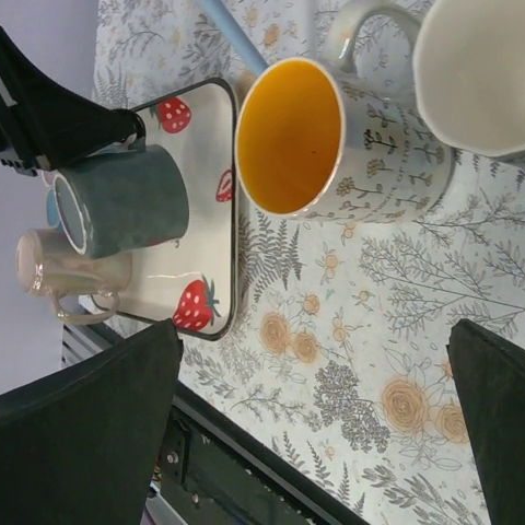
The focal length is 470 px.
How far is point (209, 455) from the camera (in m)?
0.524
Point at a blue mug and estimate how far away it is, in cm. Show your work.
Position in the image: (119, 190)
Edge pixels: (61, 219), (183, 181)
Apparent size = √((183 - 61)² + (219 - 181)²) = 128 px
Actual size ≈ 10.5 cm
Distance from the camera = focal length × actual size / apparent size = 470 × 10.5 / 128 = 38.6 cm
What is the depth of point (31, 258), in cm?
55.3
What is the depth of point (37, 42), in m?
0.690
